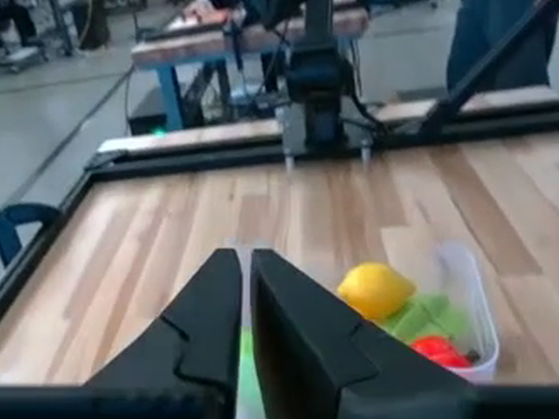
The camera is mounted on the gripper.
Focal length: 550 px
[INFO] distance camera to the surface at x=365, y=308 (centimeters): 44
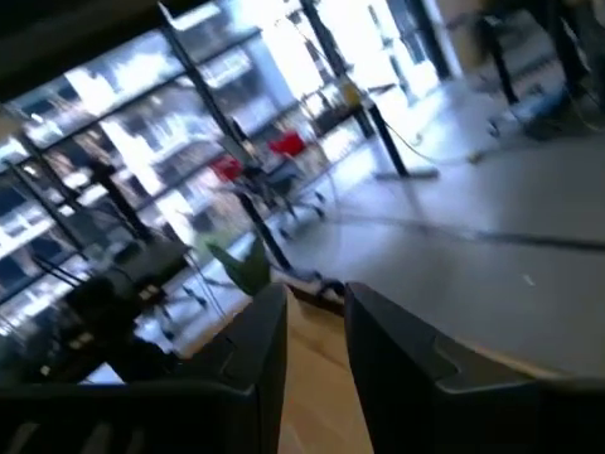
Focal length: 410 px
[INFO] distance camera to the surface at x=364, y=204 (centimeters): 322
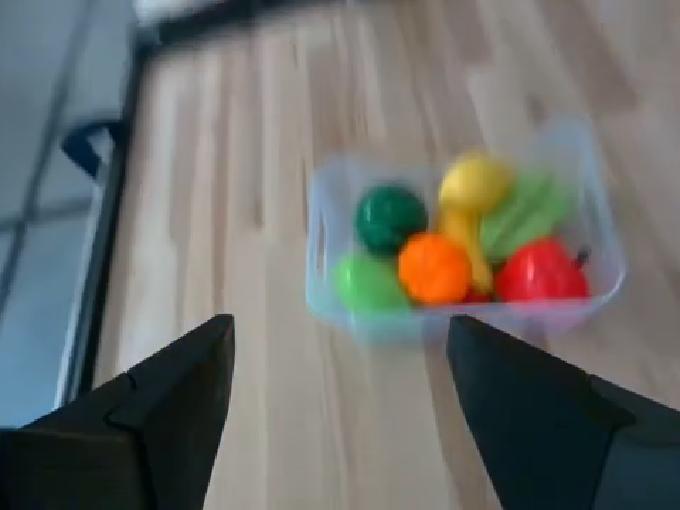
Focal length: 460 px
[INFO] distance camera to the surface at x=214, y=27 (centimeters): 62
